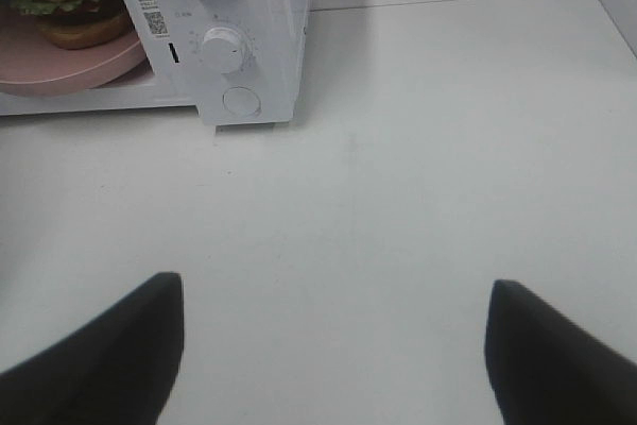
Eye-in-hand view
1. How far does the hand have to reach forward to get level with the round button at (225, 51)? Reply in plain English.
0.357 m ahead.
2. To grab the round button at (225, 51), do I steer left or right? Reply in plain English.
Left, no doubt.
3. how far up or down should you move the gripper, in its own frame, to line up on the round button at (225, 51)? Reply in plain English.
Roughly 0.009 m up.
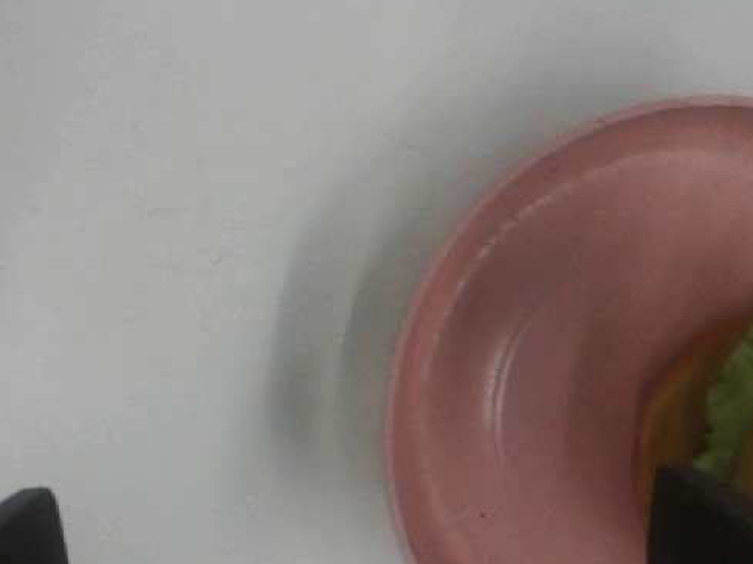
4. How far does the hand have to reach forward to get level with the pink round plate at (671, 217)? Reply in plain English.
0.142 m ahead.
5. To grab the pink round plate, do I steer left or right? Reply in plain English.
Right, no doubt.
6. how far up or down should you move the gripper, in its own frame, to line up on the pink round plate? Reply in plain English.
Roughly 0.016 m up.
